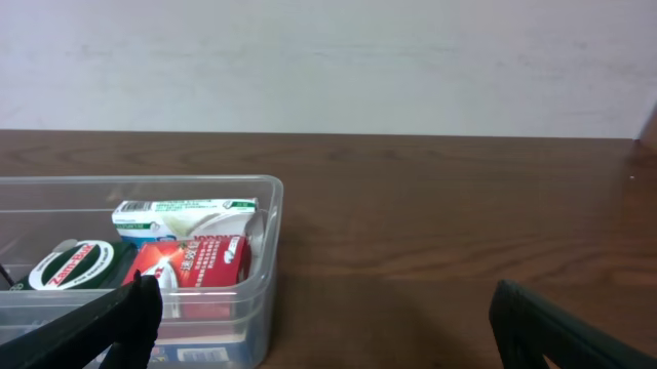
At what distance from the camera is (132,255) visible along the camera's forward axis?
0.277m

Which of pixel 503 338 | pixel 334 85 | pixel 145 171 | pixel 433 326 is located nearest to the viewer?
pixel 503 338

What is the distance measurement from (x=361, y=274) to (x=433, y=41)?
403mm

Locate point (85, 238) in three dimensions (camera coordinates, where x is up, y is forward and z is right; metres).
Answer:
(-0.054, 0.322, -0.234)

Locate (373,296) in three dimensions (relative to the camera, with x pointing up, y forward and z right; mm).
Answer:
(-104, 303, 43)

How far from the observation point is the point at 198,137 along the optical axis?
0.598 metres

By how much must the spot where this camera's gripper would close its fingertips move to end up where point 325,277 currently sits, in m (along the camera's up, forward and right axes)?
(-0.056, 0.227, 0.001)

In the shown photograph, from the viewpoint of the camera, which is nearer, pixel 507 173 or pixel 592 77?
pixel 507 173

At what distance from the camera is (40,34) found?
54.3 cm

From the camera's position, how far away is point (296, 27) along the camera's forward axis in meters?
0.520

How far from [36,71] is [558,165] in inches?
34.92

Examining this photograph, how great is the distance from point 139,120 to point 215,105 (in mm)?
151

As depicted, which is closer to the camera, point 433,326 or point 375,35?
point 433,326

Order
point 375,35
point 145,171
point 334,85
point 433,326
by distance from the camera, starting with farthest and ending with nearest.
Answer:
point 334,85 > point 375,35 > point 145,171 > point 433,326

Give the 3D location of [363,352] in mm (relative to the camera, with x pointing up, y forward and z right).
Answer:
(-131, 257, 30)

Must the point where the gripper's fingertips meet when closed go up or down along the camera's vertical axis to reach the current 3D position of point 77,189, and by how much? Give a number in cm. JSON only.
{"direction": "up", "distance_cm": 2.9}

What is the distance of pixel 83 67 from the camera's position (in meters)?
0.566

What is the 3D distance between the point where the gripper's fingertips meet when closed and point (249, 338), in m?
0.146

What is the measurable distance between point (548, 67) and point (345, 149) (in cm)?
36.6

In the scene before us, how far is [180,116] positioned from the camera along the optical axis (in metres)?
0.603

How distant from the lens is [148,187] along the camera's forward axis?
0.290 metres

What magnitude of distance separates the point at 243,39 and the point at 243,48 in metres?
0.014

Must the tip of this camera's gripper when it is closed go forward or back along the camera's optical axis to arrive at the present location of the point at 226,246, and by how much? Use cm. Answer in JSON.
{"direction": "forward", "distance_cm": 15.5}

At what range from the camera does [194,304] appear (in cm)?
18.6

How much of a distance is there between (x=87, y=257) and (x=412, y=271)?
0.284m

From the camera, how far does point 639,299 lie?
0.300 m
